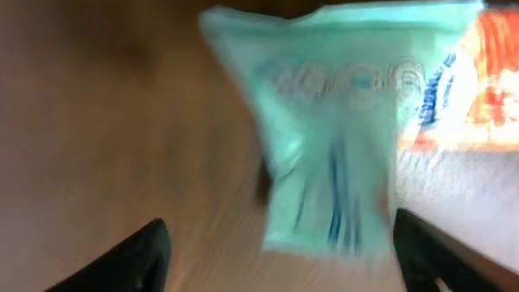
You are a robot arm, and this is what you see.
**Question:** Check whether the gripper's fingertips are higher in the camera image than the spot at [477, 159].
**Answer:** No.

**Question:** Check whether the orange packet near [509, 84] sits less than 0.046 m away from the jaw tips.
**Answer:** No.

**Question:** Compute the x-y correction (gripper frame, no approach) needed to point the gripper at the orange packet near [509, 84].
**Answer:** Right by 0.088 m, then up by 0.045 m.

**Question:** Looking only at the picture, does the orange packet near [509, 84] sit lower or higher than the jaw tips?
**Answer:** Higher.

